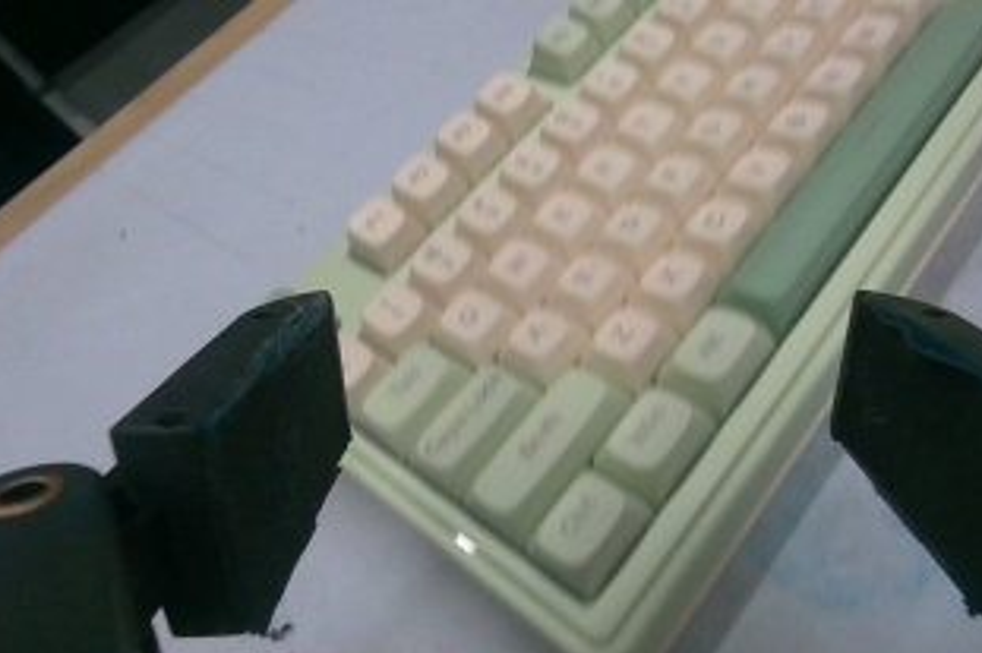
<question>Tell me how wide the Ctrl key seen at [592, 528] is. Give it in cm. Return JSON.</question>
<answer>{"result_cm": 1.7}</answer>
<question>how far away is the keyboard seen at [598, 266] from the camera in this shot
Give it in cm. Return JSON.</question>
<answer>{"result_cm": 16.8}</answer>
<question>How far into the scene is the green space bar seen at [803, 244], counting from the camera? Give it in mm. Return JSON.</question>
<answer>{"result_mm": 156}</answer>
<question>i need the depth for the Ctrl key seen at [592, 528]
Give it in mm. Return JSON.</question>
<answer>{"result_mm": 133}</answer>
